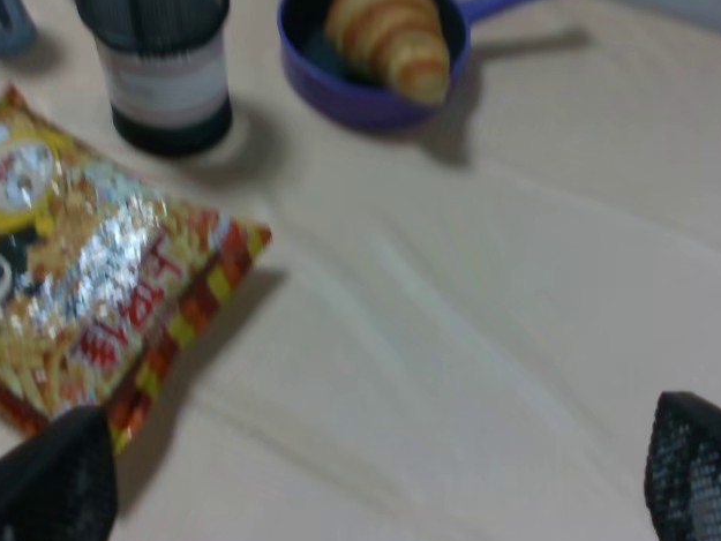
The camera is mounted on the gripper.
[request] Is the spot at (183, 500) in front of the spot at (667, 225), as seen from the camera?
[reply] yep
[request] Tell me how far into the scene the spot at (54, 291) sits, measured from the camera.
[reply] approx. 37.4 centimeters
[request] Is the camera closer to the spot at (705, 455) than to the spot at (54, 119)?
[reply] yep
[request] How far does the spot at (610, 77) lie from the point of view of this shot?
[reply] approx. 57.5 centimeters
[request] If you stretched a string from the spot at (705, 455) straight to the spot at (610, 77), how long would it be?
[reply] approx. 53.5 centimeters
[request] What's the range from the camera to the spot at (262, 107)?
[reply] approx. 52.2 centimeters
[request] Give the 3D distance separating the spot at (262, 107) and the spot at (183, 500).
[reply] approx. 28.4 centimeters
